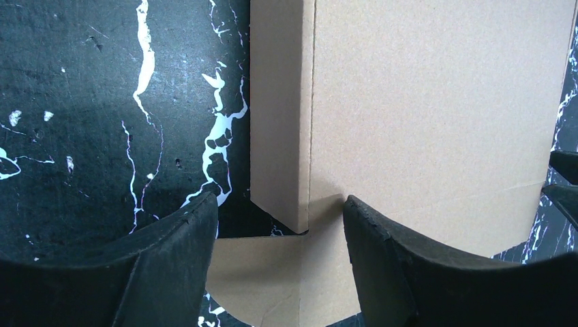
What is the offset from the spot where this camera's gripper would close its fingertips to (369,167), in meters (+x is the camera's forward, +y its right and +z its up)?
(0.004, 0.047, 0.017)

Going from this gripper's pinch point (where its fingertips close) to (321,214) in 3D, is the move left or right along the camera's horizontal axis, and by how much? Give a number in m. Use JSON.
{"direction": "right", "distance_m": 0.021}

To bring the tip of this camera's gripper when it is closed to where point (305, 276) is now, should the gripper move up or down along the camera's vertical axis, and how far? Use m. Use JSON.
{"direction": "down", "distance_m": 0.039}

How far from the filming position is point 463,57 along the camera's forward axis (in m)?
0.172

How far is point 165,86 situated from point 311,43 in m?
0.083

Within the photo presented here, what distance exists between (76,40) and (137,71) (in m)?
0.028

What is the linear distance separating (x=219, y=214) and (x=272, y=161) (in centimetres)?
5.4

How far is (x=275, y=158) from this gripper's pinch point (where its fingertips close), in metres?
0.022

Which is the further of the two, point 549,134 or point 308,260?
point 549,134

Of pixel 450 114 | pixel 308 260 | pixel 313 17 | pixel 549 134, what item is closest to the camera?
pixel 313 17

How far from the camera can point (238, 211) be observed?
19.1 centimetres

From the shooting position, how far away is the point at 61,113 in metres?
0.138

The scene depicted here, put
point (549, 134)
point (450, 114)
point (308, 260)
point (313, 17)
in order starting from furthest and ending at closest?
point (549, 134), point (450, 114), point (308, 260), point (313, 17)

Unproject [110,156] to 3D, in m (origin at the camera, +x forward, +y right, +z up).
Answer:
(0.150, -0.089, 0.005)

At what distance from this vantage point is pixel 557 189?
0.251 m

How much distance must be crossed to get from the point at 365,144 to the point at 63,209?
15.4 cm

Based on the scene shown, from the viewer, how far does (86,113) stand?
5.62 inches

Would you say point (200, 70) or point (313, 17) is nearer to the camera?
point (313, 17)

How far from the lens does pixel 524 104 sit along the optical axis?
217 millimetres

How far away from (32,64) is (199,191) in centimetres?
9.8

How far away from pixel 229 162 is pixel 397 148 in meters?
0.098

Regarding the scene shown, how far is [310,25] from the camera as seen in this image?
0.123m

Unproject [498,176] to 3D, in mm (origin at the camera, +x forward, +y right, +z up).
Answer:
(217, 160, -7)

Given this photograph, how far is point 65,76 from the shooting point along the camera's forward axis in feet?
0.448

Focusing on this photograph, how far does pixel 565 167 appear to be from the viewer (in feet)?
0.966

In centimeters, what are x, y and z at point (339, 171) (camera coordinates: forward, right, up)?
(14.5, 2.8, -0.2)

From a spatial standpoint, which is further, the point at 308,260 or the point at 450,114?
the point at 450,114
